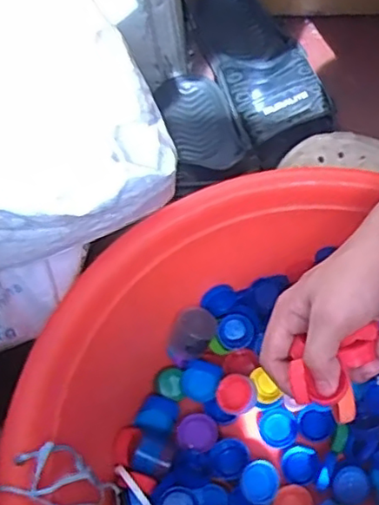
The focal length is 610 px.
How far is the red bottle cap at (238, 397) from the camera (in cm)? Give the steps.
Opposite edges: (236, 373), (236, 415)
True size ≈ 3.5 cm
Size in the image = 415 - 373 = 42 px
Distance = focal length · true size / size in the image = 610 · 3.5 / 42 = 50.8 cm
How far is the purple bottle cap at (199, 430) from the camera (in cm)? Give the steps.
Opposite edges: (175, 432), (218, 432)
True size ≈ 3.5 cm
Size in the image = 218 - 175 = 43 px
Distance = focal length · true size / size in the image = 610 · 3.5 / 43 = 49.7 cm
